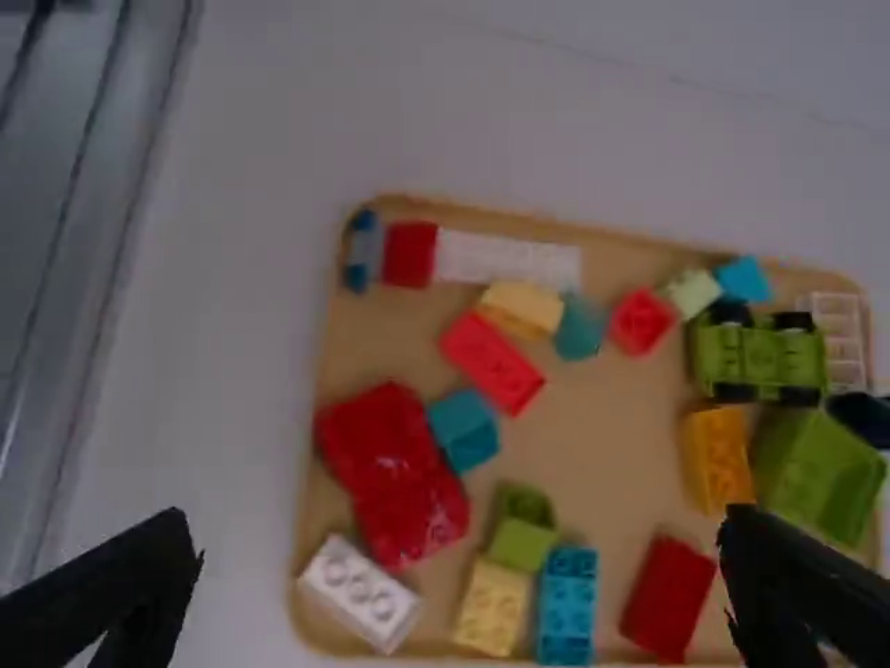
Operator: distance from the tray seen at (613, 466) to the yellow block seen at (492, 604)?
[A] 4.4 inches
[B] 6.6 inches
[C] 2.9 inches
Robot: A
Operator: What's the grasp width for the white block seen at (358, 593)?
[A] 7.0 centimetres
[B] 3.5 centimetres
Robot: B
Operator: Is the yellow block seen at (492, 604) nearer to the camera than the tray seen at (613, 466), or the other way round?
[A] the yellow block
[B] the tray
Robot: A
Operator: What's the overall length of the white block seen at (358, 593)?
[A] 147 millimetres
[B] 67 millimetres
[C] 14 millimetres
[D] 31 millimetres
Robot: B
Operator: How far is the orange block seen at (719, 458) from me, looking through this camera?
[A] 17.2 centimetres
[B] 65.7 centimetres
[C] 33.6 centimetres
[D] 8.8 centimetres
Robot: C
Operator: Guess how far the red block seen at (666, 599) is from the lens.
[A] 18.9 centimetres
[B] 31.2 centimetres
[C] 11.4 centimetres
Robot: B
